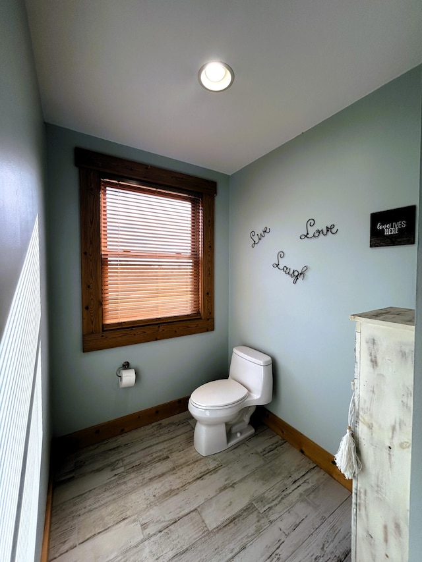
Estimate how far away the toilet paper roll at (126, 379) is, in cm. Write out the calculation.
Edge pixels: (127, 368), (127, 387)
Physical size ≈ 15.6 cm
Size in pixels = 387 − 368 = 19 px
Focal length ≈ 230 px
Depth = focal length × physical size / size in pixels = 230 × 15.6 / 19 = 188.8 cm
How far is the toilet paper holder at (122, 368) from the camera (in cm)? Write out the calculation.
Edge pixels: (128, 361), (118, 377)
Physical size ≈ 16.3 cm
Size in pixels = √((128 − 118)² + (377 − 361)²) = 19 px
Depth = focal length × physical size / size in pixels = 230 × 16.3 / 19 = 197.3 cm
